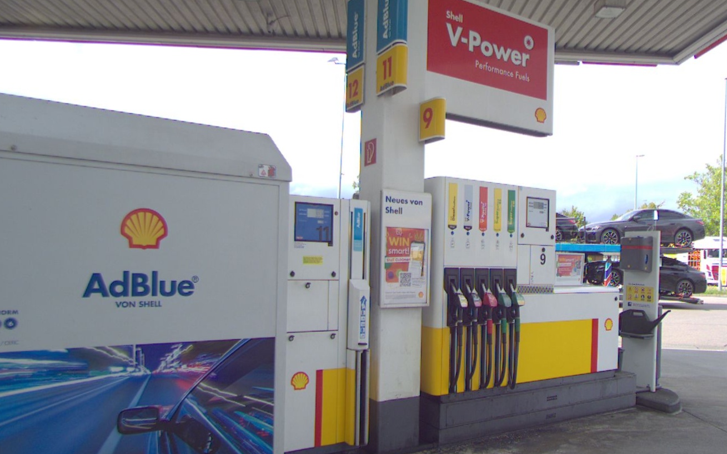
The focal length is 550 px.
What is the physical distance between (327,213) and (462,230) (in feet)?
4.04

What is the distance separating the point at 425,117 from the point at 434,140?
7.7 inches

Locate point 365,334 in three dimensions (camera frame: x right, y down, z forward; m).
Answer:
(0.02, 0.82, 4.30)

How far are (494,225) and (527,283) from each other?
2.43 feet

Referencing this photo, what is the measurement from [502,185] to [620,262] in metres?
2.28

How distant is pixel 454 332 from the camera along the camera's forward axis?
4354 millimetres

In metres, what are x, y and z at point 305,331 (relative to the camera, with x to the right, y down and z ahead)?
(-0.40, 0.70, 3.83)

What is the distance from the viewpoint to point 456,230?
4.49 meters

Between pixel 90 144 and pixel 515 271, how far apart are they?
11.1 ft

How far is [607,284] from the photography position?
544 cm

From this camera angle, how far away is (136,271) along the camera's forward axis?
3239mm

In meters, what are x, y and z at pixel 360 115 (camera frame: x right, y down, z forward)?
(-0.02, -0.86, 4.47)

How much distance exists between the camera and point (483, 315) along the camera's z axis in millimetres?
4458

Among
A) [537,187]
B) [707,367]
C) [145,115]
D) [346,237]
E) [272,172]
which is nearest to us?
[145,115]

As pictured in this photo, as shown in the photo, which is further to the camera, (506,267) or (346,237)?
(506,267)

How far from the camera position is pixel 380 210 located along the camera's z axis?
4.17 meters

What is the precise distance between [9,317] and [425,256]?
2.79 m

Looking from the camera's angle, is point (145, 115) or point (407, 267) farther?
point (407, 267)

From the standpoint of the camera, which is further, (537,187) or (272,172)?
(537,187)

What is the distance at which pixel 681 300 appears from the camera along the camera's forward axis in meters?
21.2

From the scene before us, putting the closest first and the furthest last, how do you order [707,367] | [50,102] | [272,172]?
[50,102] < [272,172] < [707,367]

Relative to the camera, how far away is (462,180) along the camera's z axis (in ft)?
14.8

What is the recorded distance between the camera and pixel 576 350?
16.8 feet
